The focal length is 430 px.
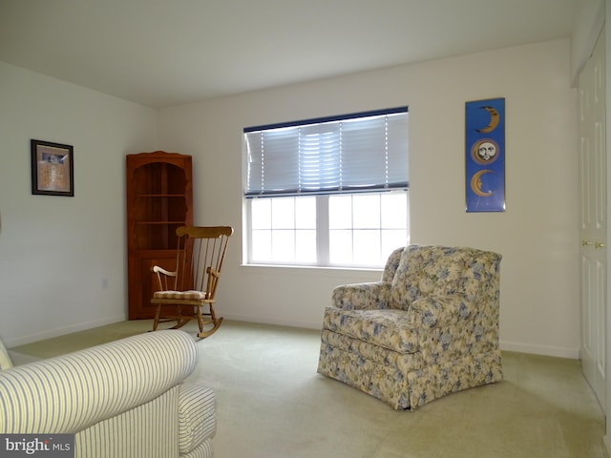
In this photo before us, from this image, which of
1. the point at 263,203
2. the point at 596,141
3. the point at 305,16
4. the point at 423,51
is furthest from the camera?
the point at 263,203

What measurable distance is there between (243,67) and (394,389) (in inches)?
118

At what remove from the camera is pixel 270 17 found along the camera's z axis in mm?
2955

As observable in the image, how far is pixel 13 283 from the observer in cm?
374

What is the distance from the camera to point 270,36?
3252 millimetres

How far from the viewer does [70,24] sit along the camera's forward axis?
9.95 ft

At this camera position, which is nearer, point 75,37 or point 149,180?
point 75,37

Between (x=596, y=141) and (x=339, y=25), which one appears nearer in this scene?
(x=596, y=141)

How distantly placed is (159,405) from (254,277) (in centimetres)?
344

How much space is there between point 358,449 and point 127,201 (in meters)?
3.80

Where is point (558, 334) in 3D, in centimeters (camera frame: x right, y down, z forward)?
(197, 82, 331)

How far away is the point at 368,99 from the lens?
403 centimetres

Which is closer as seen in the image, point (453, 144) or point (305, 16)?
point (305, 16)

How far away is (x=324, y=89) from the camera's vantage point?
4234mm

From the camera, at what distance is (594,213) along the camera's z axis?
2.54m

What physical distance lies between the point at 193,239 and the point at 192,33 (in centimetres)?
235

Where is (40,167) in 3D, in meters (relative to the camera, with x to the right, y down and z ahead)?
(-2.44, -0.57, 3.93)

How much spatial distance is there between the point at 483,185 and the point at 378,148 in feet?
3.34

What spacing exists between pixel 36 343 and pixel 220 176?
2.38 m

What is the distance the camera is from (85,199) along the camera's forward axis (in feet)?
14.3

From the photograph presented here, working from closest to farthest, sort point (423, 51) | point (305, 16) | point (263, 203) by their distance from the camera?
point (305, 16) < point (423, 51) < point (263, 203)

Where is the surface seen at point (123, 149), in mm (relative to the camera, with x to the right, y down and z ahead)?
(-2032, -891, 4773)

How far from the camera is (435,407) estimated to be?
7.66 ft
